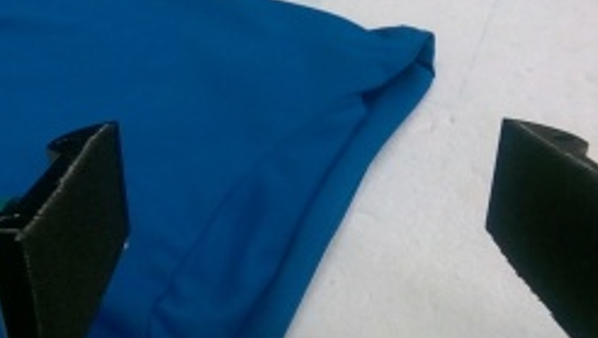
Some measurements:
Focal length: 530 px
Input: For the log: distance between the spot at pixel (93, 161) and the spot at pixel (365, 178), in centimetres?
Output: 12.3 cm.
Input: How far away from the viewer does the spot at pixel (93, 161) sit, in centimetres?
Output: 8.9 cm.
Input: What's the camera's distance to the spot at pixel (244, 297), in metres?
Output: 0.153 m.
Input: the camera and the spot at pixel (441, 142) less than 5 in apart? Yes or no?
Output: No.
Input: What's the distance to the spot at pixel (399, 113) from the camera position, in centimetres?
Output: 21.9 cm.
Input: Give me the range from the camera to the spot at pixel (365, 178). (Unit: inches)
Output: 7.7 in.
